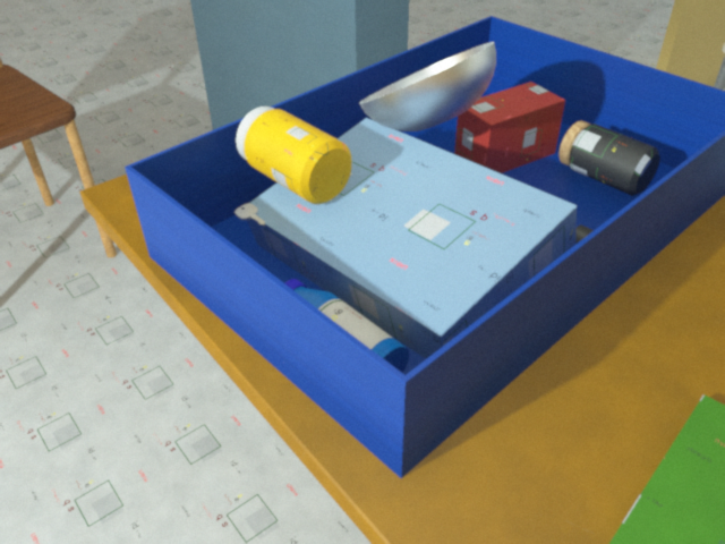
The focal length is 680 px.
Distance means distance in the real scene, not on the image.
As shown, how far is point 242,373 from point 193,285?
12.6cm

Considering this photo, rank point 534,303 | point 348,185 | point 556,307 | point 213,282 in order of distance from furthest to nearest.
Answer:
point 348,185 → point 213,282 → point 556,307 → point 534,303

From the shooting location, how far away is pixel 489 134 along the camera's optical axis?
0.842 metres

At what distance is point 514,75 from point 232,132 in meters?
0.473

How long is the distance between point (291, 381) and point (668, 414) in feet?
1.112

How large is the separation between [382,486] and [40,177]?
6.249 ft

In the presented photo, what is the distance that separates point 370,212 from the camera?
2.283 ft

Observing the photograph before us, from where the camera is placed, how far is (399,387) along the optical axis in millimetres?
486

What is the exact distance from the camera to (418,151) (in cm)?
75.1

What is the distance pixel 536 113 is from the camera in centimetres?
86.6

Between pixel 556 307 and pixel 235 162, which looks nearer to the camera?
pixel 556 307

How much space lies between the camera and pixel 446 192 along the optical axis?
0.693m

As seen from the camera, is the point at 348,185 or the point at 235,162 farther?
the point at 235,162

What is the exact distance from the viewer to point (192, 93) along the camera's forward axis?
2.763 metres

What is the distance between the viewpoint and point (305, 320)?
1.806 feet

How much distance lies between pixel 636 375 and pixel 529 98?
0.411 meters

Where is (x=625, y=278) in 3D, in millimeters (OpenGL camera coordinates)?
(282, -7, -728)

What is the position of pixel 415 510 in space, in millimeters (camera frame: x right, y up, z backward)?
(41, -187, -533)

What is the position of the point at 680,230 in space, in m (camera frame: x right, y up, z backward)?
(0.369, 0.048, -0.790)

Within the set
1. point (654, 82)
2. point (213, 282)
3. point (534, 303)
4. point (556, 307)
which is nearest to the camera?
point (534, 303)

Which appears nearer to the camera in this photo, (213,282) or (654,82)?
(213,282)

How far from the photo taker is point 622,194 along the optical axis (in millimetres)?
857

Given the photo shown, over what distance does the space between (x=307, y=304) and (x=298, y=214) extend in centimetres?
19.9
